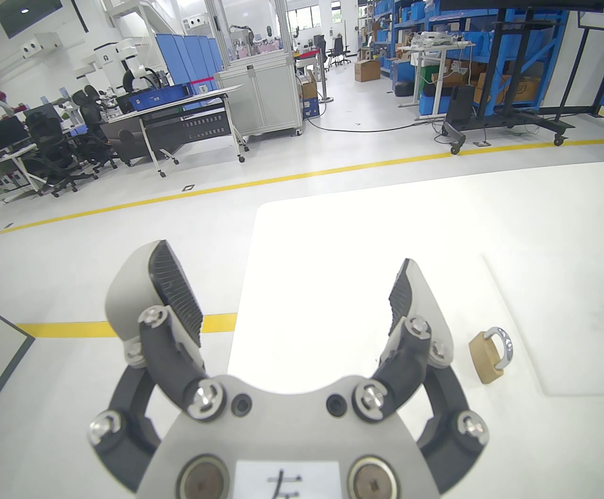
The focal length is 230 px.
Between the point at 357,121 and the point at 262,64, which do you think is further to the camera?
the point at 357,121

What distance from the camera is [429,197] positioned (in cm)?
44.9

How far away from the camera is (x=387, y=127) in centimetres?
268.0

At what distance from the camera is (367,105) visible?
3.549 m

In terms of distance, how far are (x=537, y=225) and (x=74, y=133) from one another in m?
5.396

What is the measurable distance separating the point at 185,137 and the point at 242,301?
3.035 m

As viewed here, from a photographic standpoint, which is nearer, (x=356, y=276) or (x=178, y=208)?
(x=356, y=276)

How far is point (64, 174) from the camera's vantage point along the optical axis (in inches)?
127.16

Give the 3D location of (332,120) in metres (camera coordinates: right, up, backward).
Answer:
(0.569, 1.884, -3.249)

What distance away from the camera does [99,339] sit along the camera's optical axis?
1217 mm

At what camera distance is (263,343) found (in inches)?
11.79

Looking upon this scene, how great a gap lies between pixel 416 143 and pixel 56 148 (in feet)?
16.105

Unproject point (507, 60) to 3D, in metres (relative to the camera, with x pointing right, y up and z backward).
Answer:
(2.139, 1.883, -1.969)

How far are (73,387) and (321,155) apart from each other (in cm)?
260.8

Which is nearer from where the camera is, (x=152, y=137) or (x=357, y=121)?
(x=152, y=137)

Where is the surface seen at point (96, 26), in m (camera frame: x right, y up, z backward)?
(-4.032, 4.544, -3.986)

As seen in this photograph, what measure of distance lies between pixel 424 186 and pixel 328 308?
35.9 centimetres

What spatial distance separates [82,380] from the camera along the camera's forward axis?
3.482ft

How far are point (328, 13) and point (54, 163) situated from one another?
7.188 meters

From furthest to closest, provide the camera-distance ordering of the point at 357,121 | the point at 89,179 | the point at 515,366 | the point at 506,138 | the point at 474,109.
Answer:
the point at 89,179 > the point at 357,121 > the point at 474,109 > the point at 506,138 > the point at 515,366

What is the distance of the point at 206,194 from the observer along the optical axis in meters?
2.221

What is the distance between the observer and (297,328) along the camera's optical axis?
1.003 ft

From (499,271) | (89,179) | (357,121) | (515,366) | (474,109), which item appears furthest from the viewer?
(89,179)
